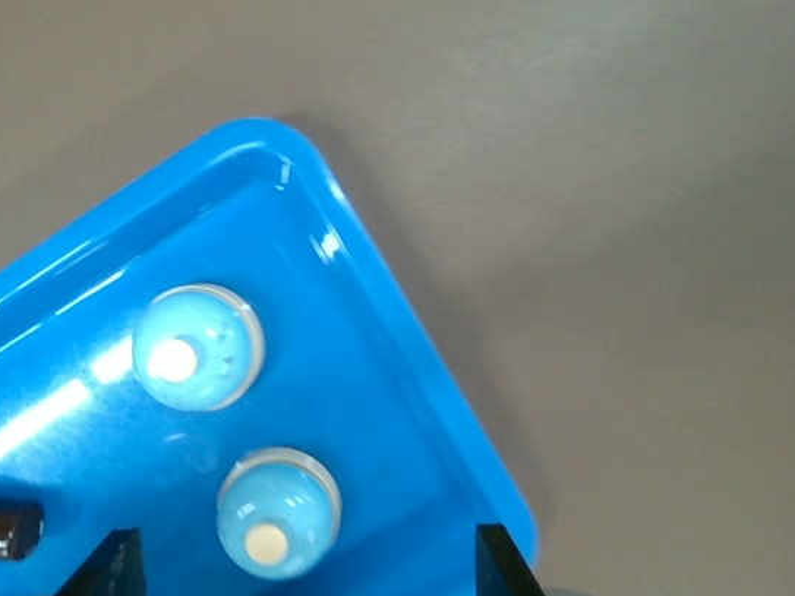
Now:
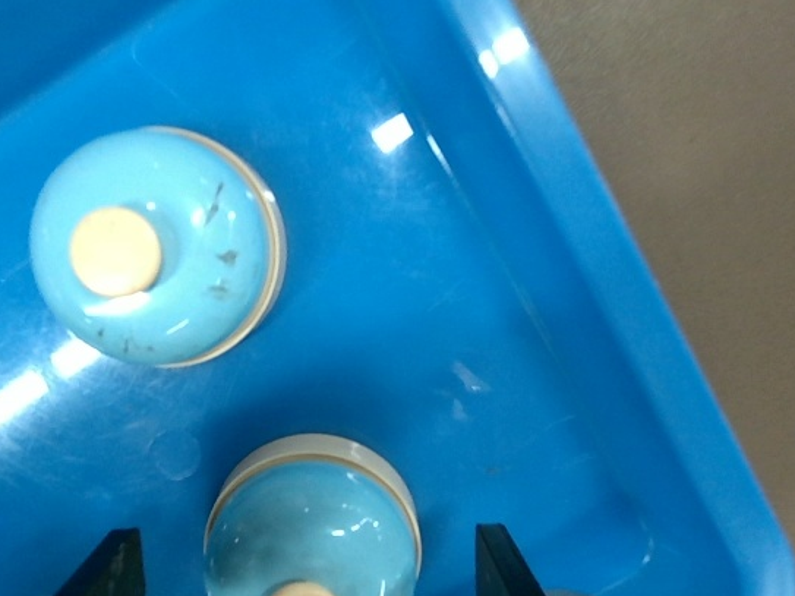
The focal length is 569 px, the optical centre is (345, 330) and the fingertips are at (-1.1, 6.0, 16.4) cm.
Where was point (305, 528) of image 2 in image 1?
[269, 497]
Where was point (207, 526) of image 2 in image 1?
[218, 498]
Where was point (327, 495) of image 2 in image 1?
[282, 480]
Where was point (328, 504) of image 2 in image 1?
[282, 485]
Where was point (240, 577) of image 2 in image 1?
[235, 524]
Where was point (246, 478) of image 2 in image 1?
[241, 472]
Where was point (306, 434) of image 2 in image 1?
[275, 446]
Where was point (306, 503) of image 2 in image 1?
[271, 484]
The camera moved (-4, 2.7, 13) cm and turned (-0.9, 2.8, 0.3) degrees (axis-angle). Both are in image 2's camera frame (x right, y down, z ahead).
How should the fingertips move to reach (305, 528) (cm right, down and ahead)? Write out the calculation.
In image 1: (269, 497)
Lens distortion: small
With the camera's turn undone = (269, 497) rotated by (0.9, -2.8, -0.3) degrees = (242, 489)
Shift in x = 242 − 305 = -63 px
Pixels from centre = 242 − 345 = -103 px
Depth = (focal length × move right − pixels from centre × move ahead) ÷ shift = (569 × (-4) − (-103) × 13) ÷ (-63) = (-2276 − (-1339)) ÷ (-63) = -937 ÷ (-63) = 14.9 cm
Right of the camera = (x − centre x) × depth ÷ focal length = (305 − 345) × 14.9 ÷ 569 = -1.0 cm
Down from the camera = (y − centre y) × depth ÷ focal length = (528 − 330) × 14.9 ÷ 569 = 5.2 cm
From the fingertips = (right, down, depth) − fingertips = (-1.0, 5.2, 14.9) − (-1.1, 6.0, 16.4) = (0.1, -0.8, -1.5) cm
If I closed now, would that point be between the fingertips? yes
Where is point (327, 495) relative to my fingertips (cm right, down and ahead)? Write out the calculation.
In image 1: (282, 480)
Lens distortion: small
With the camera's turn undone = (282, 480) rotated by (0.9, -2.8, -0.3) degrees = (255, 472)
Shift in x = 255 − 327 = -72 px
Pixels from centre = 255 − 345 = -90 px
Depth = (focal length × move right − pixels from centre × move ahead) ÷ shift = (569 × (-4) − (-90) × 13) ÷ (-72) = (-2276 − (-1170)) ÷ (-72) = -1106 ÷ (-72) = 15.4 cm
Right of the camera = (x − centre x) × depth ÷ focal length = (327 − 345) × 15.4 ÷ 569 = -0.5 cm
Down from the camera = (y − centre y) × depth ÷ focal length = (495 − 330) × 15.4 ÷ 569 = 4.5 cm
From the fingertips = (right, down, depth) − fingertips = (-0.5, 4.5, 15.4) − (-1.1, 6.0, 16.4) = (0.6, -1.5, -1.0) cm
If I closed now, would that point be between the fingertips? maybe
